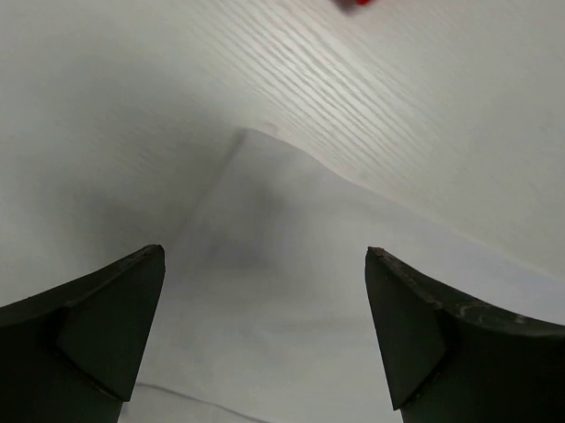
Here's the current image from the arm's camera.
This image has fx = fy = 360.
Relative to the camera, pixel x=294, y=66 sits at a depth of 20.2 cm.
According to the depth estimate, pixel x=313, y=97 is 20.8 cm from the camera.
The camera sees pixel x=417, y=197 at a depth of 23.4 cm.
